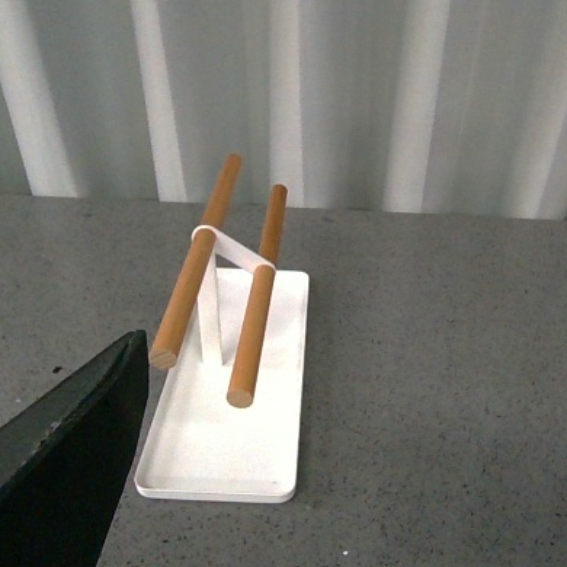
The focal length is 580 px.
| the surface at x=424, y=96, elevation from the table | 157 mm |
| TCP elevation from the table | 283 mm |
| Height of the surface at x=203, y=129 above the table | 99 mm |
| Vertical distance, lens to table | 354 mm |
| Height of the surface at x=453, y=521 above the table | 0 mm |
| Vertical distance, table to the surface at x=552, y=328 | 0 mm |
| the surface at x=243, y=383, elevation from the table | 110 mm |
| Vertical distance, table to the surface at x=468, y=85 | 166 mm |
